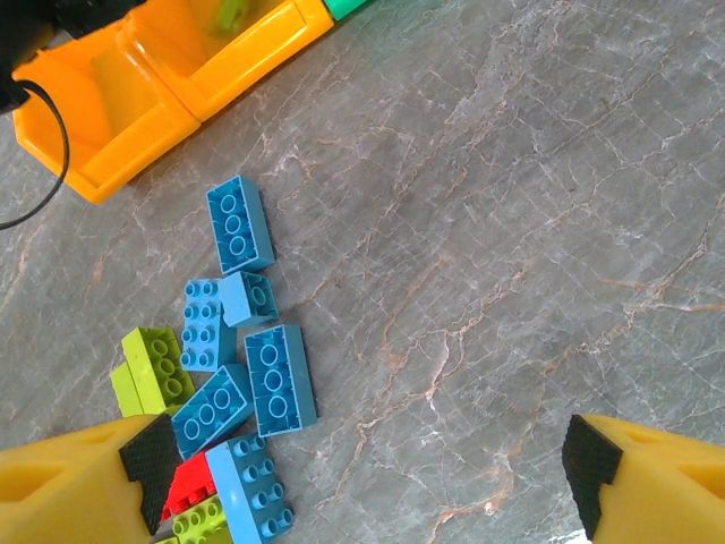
<question>If the image were spun half a turn in its own plane, would the lime green brick near (164, 385) lie to the left or right of the blue brick near (275, 350)?</question>
<answer>Right</answer>
<question>If a reach ended at the blue brick near (275, 350) instead of the lime green brick near (164, 385), which way must the arm go to fix it, right or left?</question>
<answer>Left</answer>
